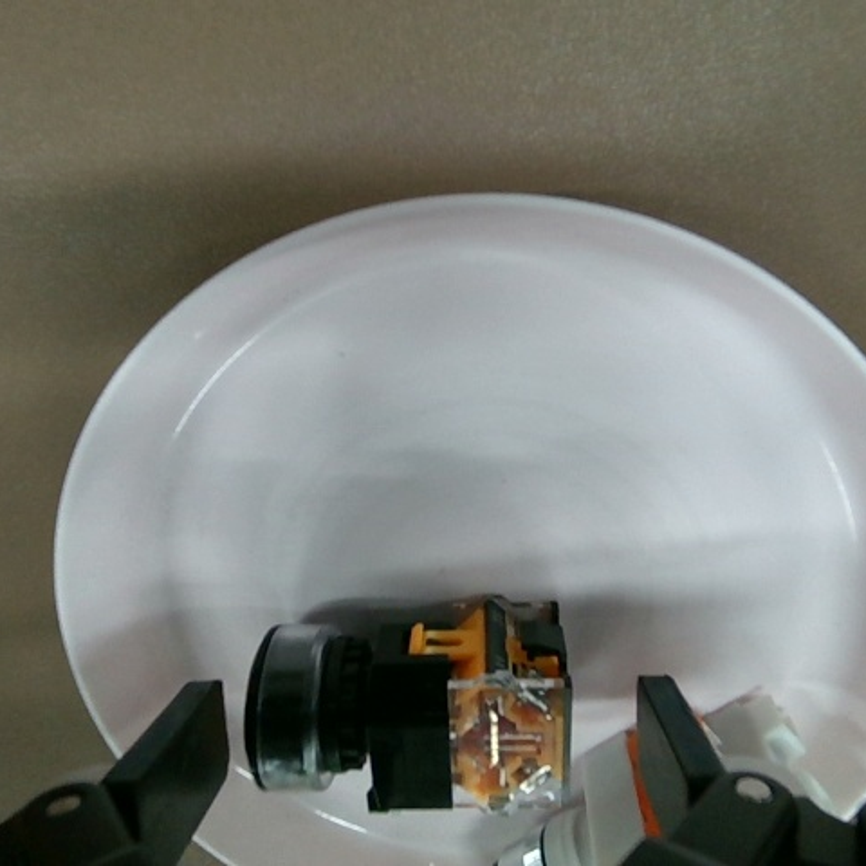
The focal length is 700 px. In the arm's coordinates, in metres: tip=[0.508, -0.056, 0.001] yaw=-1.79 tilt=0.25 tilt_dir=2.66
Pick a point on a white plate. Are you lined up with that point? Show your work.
White plate: at (462, 396)
Going straight down, the gripper lands at: (430, 689)
Gap right in the picture ≈ 0.009 m
Gap up in the picture ≈ 0.071 m
Picture right, in the arm's axes = (cos(yaw), sin(yaw)) = (cos(-1.79), sin(-1.79)) = (-0.217, -0.976)
Picture up, in the arm's axes = (-sin(yaw), cos(yaw)) = (0.976, -0.217)
Move = gap right × picture right + gap up × picture up = 0.009 × (-0.217, -0.976) + 0.071 × (0.976, -0.217) = (0.067, -0.024) m
Goal = tip + move = (0.508, -0.056) + (0.067, -0.024) = (0.575, -0.080) m
Length of the move = √(0.067² + (-0.024)²) = 0.071 m
Lined up (within 0.02 m)? 0.071 ≥ 0.02, so no
